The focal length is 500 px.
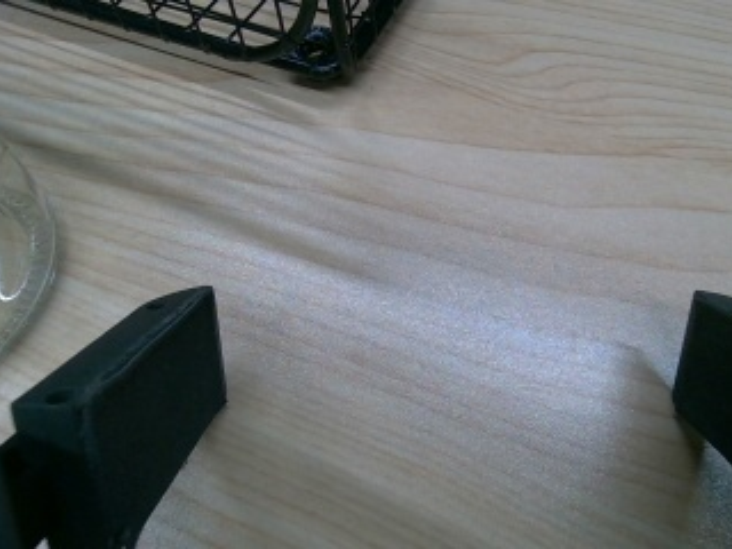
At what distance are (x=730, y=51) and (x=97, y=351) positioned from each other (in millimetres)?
173

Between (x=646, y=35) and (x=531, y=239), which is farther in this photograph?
(x=646, y=35)

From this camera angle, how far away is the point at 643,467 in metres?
0.088

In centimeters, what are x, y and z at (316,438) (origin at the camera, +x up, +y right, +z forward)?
(-3.1, -0.9, 9.5)

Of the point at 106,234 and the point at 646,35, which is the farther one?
the point at 646,35

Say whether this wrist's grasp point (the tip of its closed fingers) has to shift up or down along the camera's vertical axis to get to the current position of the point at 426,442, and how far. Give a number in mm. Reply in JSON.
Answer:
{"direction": "down", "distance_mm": 25}

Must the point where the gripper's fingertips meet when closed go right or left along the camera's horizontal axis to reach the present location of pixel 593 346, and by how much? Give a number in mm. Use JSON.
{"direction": "right", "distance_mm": 29}

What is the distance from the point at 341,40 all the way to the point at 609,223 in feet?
0.255

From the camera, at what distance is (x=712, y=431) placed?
0.073 metres

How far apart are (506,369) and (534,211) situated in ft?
0.129

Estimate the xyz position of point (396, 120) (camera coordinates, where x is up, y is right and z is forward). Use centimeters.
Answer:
(4.1, 0.8, 13.0)

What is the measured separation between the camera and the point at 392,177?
4.80 inches

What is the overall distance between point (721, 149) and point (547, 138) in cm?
4.4

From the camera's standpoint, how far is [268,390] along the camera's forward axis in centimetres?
10.0

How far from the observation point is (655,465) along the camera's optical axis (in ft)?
0.287

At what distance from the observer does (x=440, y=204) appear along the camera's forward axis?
11.7cm

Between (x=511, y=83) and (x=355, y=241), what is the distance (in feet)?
0.213

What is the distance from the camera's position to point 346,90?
136 millimetres

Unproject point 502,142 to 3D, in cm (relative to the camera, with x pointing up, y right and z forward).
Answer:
(3.4, 3.5, 12.5)

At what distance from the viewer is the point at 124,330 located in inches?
2.74

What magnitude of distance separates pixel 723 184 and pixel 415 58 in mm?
88

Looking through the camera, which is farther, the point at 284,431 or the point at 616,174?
the point at 616,174

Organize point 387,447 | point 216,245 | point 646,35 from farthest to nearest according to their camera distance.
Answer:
point 646,35 > point 216,245 > point 387,447

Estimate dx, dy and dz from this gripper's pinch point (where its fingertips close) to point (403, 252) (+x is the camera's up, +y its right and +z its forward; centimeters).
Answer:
(1.1, -0.9, 0.1)

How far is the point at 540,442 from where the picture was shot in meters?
0.091

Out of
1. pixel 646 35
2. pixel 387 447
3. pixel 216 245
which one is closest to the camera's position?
pixel 387 447

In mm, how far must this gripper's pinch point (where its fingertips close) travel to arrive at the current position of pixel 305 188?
43
